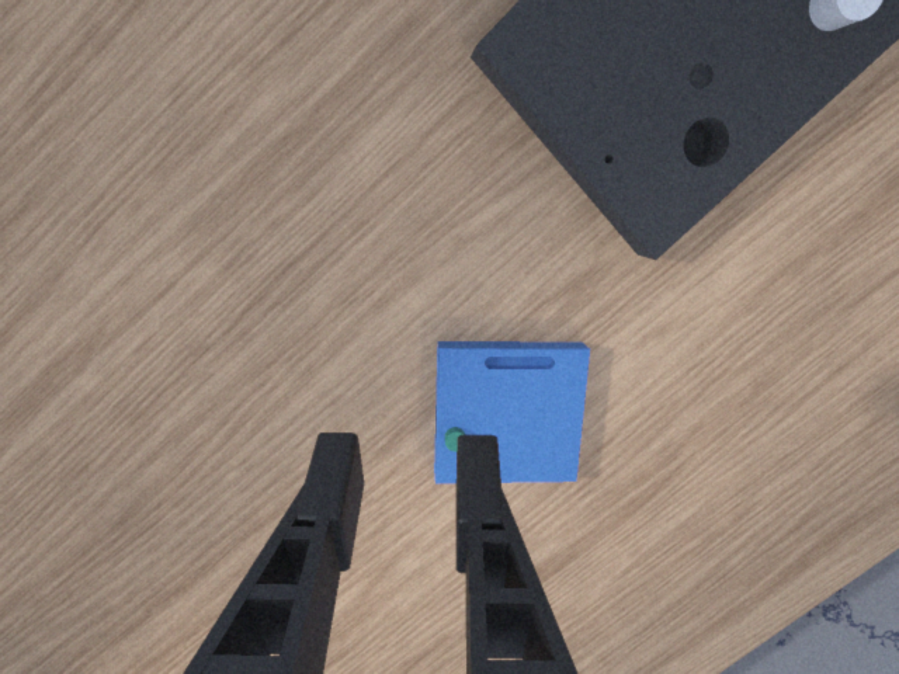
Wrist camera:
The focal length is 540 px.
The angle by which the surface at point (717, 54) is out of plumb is 90°.
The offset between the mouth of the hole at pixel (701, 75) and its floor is 0.4 cm.
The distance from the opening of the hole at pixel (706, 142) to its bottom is 2.7 cm.
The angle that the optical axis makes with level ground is 74°.
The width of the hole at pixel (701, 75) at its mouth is 1.4 cm.
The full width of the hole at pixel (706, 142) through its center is 2.7 cm.
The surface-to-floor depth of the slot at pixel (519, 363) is 0.7 cm.
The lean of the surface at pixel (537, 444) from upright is 90°.
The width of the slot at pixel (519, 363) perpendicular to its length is 0.9 cm.
